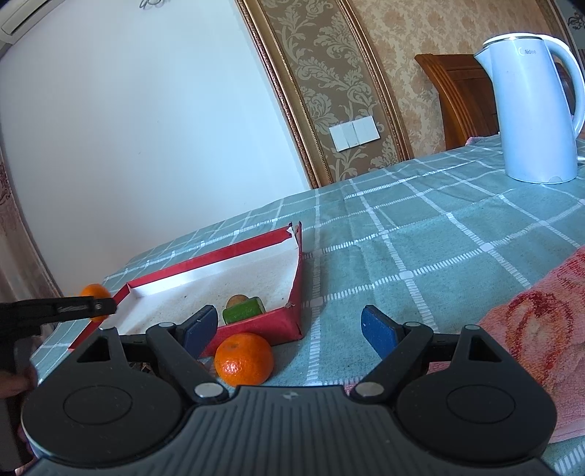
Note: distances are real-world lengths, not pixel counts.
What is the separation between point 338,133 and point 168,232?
708 millimetres

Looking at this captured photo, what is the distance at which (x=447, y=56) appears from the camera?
83.9 cm

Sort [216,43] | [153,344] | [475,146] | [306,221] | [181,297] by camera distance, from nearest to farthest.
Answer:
[153,344] < [181,297] < [306,221] < [475,146] < [216,43]

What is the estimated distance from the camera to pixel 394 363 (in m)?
0.07

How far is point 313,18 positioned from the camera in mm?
730

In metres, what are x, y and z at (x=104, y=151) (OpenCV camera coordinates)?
(-0.707, -0.353, 0.829)

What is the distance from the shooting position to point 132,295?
1.377 feet

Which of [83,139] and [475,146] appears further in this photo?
[83,139]

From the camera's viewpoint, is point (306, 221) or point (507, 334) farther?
point (306, 221)

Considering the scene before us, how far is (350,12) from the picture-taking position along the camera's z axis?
0.73 meters

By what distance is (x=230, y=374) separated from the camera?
17.0 cm

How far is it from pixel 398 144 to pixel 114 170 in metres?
1.07

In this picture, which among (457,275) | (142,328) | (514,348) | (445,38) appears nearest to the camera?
(514,348)

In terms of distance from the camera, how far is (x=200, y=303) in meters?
0.33

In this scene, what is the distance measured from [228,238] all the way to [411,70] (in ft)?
3.25

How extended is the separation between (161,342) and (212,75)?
100.9 cm

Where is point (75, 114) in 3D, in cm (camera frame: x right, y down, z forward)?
(-86.1, -52.5, 75.6)

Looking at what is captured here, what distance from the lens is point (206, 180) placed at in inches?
36.65

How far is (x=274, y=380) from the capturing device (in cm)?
17.9

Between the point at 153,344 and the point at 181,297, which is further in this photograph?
the point at 181,297

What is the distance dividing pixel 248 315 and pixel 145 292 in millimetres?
289

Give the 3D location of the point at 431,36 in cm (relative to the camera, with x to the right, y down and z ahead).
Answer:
(63.8, -93.8, 84.0)

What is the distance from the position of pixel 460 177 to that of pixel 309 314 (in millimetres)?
378
